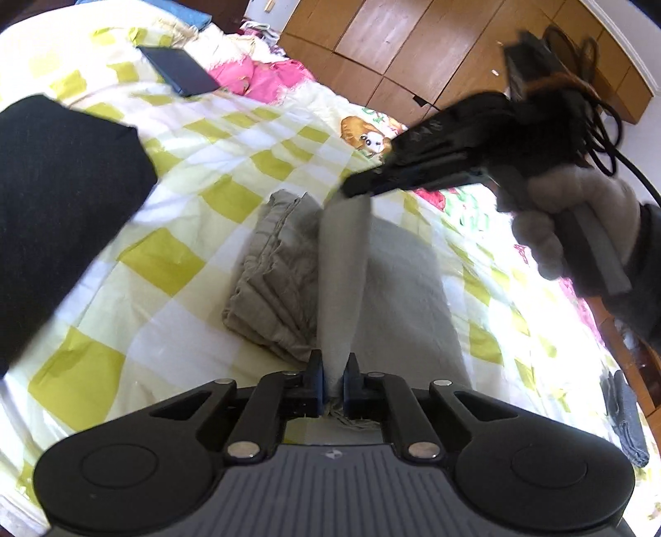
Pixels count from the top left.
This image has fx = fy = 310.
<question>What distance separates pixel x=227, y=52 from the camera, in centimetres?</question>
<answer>63.1 centimeters</answer>
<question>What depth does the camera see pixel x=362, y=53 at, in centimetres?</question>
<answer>172.6 centimeters</answer>
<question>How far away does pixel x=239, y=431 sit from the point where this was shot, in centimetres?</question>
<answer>6.7 centimeters</answer>
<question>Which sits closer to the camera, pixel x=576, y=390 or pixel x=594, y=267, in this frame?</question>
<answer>Pixel x=594, y=267</answer>
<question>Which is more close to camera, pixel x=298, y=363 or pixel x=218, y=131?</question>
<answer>Pixel x=298, y=363</answer>
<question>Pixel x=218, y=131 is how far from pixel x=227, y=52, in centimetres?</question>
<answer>52.5 centimeters</answer>
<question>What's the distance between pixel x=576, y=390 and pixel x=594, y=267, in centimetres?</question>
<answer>40.6 centimeters</answer>
